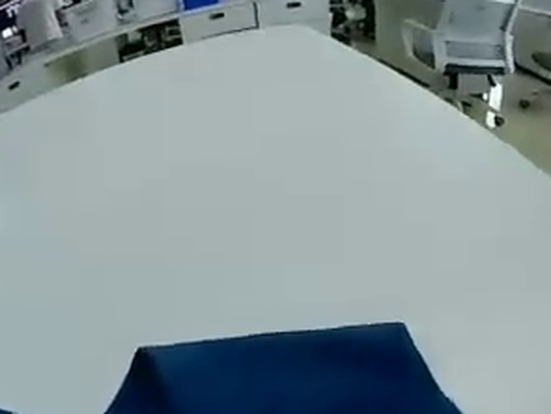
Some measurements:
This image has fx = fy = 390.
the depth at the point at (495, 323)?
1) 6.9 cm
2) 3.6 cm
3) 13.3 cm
3
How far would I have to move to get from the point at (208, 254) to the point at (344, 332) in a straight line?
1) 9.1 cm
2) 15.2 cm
1
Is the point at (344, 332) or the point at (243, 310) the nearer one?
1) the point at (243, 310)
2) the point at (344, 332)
2
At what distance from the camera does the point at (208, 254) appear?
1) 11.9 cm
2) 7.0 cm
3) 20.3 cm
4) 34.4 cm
3
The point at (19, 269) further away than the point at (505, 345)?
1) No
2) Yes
2
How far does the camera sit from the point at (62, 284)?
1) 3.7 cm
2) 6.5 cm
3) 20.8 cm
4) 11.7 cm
3
